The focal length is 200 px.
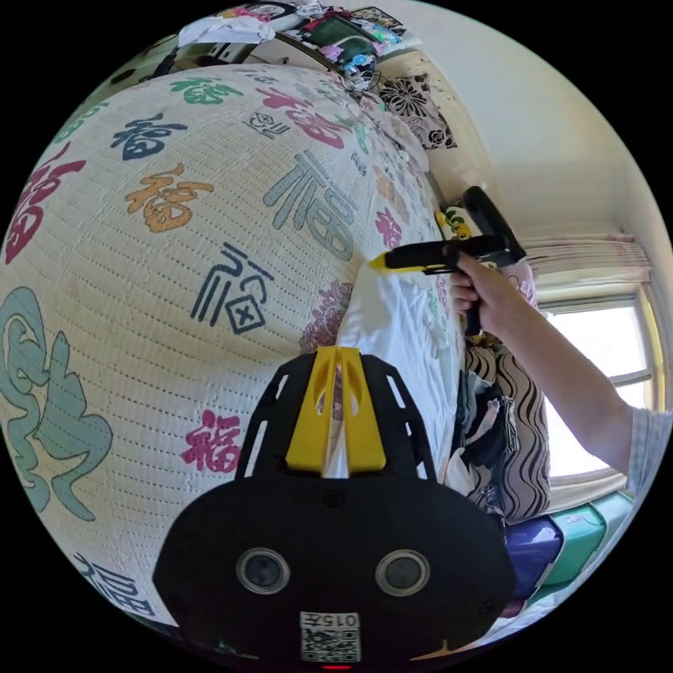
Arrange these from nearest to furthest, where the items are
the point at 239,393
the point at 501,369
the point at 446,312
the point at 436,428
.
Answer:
the point at 239,393 → the point at 436,428 → the point at 446,312 → the point at 501,369

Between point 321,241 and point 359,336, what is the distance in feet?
0.345

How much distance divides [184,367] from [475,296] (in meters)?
0.266

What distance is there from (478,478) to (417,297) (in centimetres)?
93.4

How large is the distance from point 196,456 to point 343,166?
382 mm

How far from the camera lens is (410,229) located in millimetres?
409

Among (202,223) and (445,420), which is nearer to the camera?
(202,223)

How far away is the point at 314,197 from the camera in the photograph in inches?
7.10

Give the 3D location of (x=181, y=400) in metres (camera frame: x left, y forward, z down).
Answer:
(0.088, 0.088, 0.032)

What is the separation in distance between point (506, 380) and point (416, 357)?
89.0 cm

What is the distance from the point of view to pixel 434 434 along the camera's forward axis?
1.292 feet

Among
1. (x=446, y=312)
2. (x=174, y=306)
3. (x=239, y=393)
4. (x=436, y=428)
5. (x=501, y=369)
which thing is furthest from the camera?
(x=501, y=369)

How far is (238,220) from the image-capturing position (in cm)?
11.7

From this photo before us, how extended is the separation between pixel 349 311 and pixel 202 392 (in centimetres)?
15.0

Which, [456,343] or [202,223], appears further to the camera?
[456,343]

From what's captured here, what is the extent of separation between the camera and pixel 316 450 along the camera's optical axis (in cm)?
6.4

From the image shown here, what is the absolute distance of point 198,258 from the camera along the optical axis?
0.098m

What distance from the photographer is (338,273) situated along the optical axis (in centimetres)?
19.7

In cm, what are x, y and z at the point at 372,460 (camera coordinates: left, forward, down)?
(-1.2, 6.0, 4.0)

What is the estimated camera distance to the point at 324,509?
0.140 feet

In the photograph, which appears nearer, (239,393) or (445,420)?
(239,393)

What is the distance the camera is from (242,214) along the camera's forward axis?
119 millimetres

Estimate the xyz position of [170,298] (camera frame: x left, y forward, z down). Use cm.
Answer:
(9.6, 8.6, -2.6)
